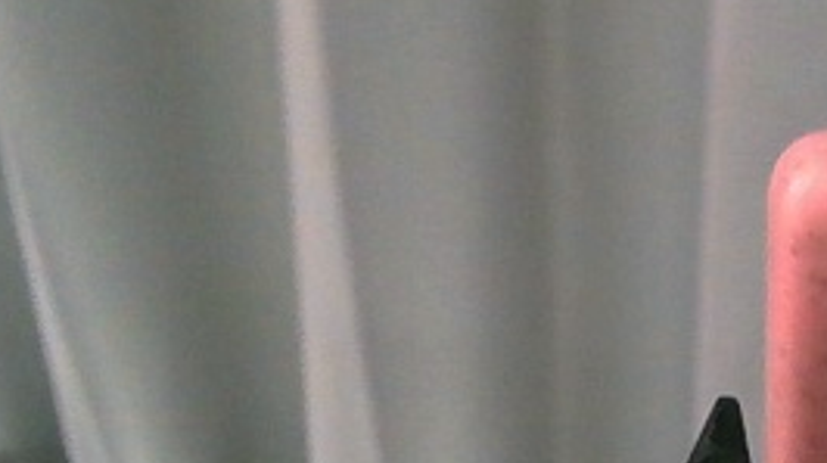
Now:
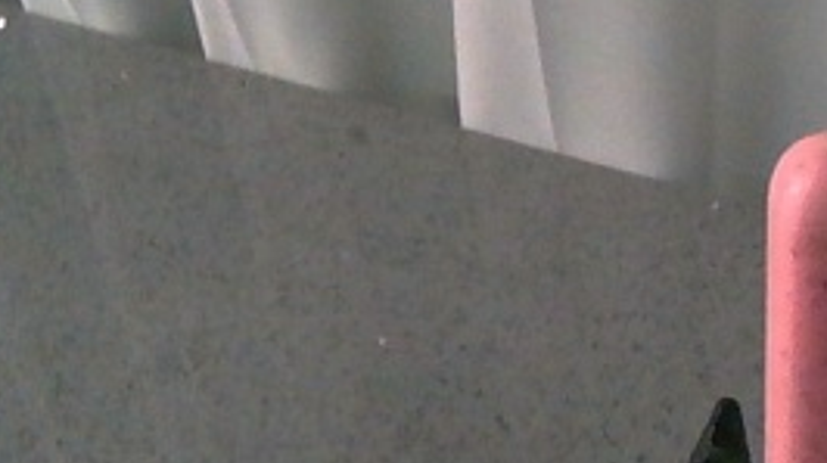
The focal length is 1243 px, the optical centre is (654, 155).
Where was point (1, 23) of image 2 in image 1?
out of view
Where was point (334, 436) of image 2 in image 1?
out of view
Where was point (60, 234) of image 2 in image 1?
out of view
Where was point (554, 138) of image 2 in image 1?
out of view
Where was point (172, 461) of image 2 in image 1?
out of view
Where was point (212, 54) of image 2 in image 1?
out of view
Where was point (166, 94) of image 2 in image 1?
out of view
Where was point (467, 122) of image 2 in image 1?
out of view
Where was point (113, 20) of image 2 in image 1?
out of view
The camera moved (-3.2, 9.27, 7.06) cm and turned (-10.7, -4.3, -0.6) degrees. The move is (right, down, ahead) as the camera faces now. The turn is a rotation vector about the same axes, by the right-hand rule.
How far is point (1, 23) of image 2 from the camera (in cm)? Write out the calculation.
In image 1: out of view, so can't triangulate
Depth by eye ≈ 66.5 cm
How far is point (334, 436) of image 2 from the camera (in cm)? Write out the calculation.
In image 1: out of view, so can't triangulate
Depth by eye ≈ 42.9 cm
